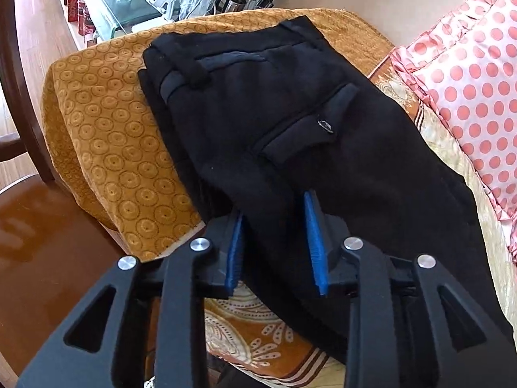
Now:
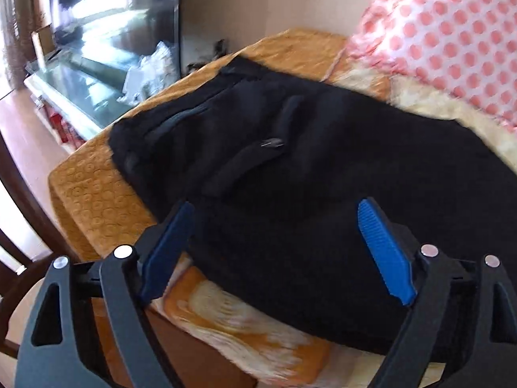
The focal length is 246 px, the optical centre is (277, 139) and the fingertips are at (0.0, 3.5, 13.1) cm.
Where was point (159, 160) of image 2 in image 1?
[204, 94]
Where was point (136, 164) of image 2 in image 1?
[176, 89]
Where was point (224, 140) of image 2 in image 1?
[280, 101]
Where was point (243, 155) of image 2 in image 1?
[299, 127]
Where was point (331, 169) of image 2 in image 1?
[365, 177]
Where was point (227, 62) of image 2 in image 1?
[289, 17]
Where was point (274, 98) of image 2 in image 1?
[331, 78]
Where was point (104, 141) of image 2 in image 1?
[132, 46]
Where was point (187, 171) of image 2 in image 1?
[236, 119]
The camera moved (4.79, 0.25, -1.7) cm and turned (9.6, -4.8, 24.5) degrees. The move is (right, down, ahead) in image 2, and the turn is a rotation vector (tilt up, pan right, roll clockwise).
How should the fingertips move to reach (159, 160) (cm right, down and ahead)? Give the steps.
Match in image 1: (204, 94)
Lens distortion: too large to triangulate
Depth by eye ≈ 14.6 cm
Right of the camera ≈ -7.6 cm
Down from the camera ≈ 1.3 cm
Offset = (right, down, depth) - fingertips = (-7.6, 1.3, 14.6) - (0.0, 3.5, 13.1) = (-7.6, -2.2, 1.5) cm
Between the fingers? no
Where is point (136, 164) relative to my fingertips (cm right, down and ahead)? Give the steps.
Match in image 1: (176, 89)
Lens distortion: too large to triangulate
Depth by eye ≈ 14.0 cm
Right of the camera ≈ -9.1 cm
Down from the camera ≈ 1.6 cm
Offset = (right, down, depth) - fingertips = (-9.1, 1.6, 14.0) - (0.0, 3.5, 13.1) = (-9.1, -1.9, 0.9) cm
Between the fingers? no
